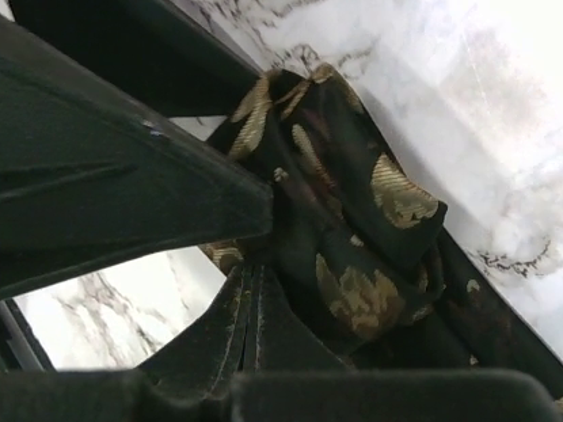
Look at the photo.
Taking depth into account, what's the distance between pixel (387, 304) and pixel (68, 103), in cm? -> Roughly 9.1cm.
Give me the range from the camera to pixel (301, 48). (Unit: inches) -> 6.9in or so.
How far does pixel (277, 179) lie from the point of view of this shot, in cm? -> It's about 13.8cm away.
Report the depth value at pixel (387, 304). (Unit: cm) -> Pixel (387, 304) sits about 14.0cm away.
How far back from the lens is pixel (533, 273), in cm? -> Its depth is about 14.8cm.
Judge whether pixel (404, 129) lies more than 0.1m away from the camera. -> yes
